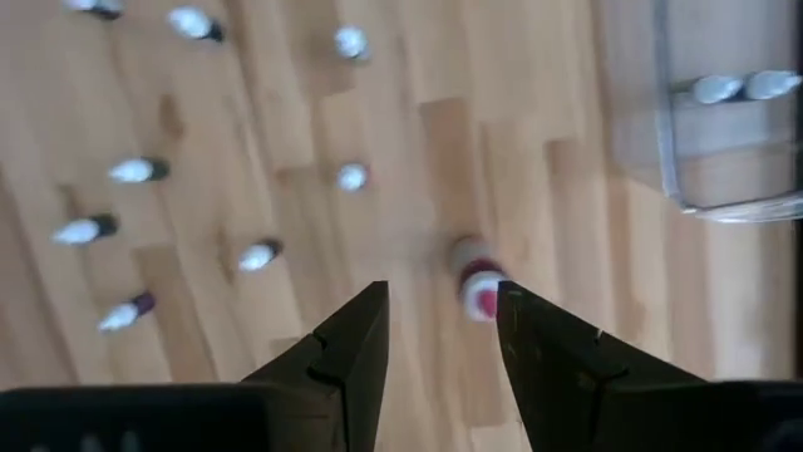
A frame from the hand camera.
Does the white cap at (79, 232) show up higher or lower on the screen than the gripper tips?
Higher.
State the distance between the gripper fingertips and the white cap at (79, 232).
12.9 in.
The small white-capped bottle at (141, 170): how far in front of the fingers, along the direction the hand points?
7.9 in.
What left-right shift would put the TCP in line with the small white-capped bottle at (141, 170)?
Left by 8.2 in.
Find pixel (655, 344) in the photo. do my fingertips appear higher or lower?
Higher.
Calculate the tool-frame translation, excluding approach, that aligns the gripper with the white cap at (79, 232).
Left by 10.3 in, down by 2.2 in.
